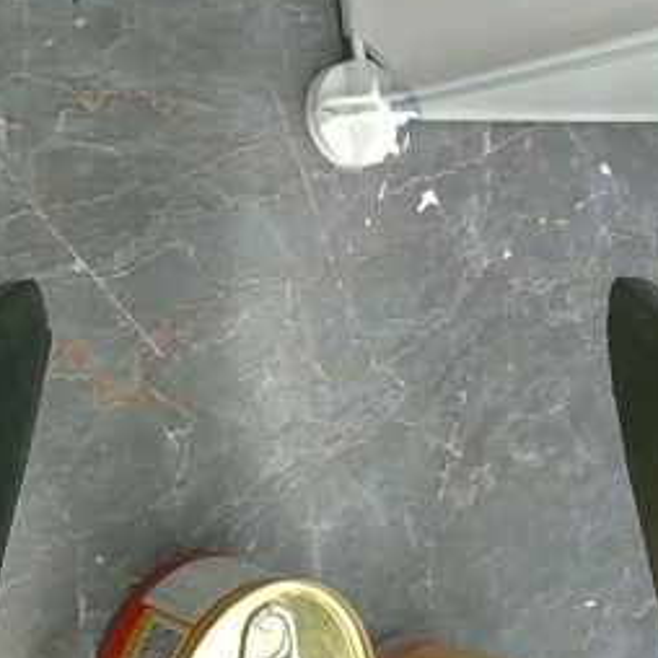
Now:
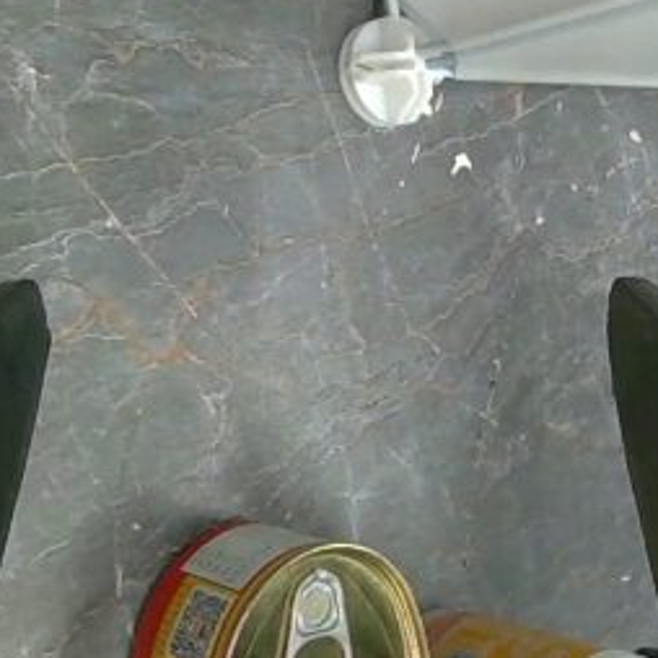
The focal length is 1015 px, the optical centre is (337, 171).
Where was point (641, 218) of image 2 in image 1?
[610, 250]
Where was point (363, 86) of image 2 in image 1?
[329, 128]
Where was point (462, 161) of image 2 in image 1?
[429, 198]
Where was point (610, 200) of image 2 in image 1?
[578, 233]
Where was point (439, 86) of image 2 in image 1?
[404, 127]
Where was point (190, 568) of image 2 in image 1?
[150, 600]
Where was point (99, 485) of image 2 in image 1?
[63, 520]
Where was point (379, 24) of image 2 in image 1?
[346, 67]
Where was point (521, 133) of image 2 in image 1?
[490, 169]
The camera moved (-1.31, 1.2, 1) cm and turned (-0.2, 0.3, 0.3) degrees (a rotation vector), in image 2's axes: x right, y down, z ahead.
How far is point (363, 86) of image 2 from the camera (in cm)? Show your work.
Match in image 1: (329, 128)
Lens distortion: small
Corrected for the turn = (329, 128) rotated by (0.2, -0.3, -0.3) degrees = (323, 125)
Shift in x = 323 - 363 = -40 px
Pixels from centre = 323 - 337 = -14 px
Depth = (focal length * move right - pixels from centre * move ahead) / shift = (1015 * (-1.31) - (-14) * 1) / (-40) = (-1329.65 - (-14)) / (-40) = -1315.65 / (-40) = 32.9 cm
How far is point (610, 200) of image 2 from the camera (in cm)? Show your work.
Match in image 1: (578, 233)
Lens distortion: small
Corrected for the turn = (578, 233) rotated by (0.2, -0.3, -0.3) degrees = (573, 228)
Shift in x = 573 - 610 = -37 px
Pixels from centre = 573 - 337 = 236 px
Depth = (focal length * move right - pixels from centre * move ahead) / shift = (1015 * (-1.31) - 236 * 1) / (-37) = (-1329.65 - 236) / (-37) = -1565.65 / (-37) = 42.3 cm
